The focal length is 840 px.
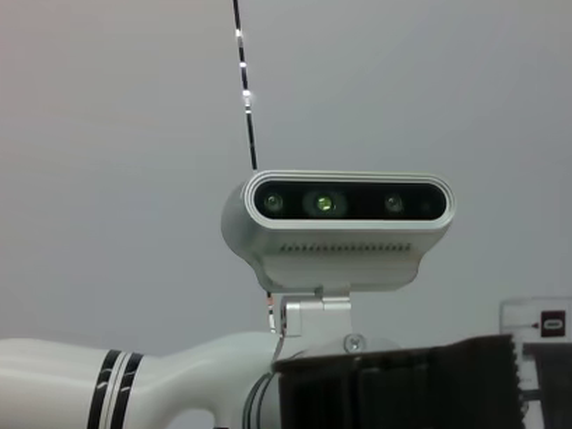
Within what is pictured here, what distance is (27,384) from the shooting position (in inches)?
17.87

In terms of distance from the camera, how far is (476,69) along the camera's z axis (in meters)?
0.859

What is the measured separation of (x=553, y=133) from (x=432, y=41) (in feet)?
0.509

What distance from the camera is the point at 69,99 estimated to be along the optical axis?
0.836 m

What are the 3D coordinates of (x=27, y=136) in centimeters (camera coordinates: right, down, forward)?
(-24.3, -7.3, 83.3)

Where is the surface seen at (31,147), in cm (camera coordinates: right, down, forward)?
(-24.0, -6.3, 83.3)

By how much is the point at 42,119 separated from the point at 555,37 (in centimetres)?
51.4

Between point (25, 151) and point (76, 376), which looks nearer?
point (76, 376)

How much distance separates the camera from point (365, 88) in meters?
0.855

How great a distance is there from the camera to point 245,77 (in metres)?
0.850

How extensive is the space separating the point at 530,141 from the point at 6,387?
59.1 cm

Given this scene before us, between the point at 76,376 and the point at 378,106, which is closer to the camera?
the point at 76,376

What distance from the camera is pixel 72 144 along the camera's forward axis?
83.5 centimetres

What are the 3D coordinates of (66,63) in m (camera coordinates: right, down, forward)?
(-0.207, -0.142, 0.836)

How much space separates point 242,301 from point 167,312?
74 mm

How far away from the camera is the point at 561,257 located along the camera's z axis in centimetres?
85.7

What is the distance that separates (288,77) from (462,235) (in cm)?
23.6

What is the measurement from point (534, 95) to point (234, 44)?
1.009 ft

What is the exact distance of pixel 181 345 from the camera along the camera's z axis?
83.7 centimetres

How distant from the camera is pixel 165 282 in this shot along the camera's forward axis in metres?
0.836

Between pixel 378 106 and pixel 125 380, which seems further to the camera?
pixel 378 106
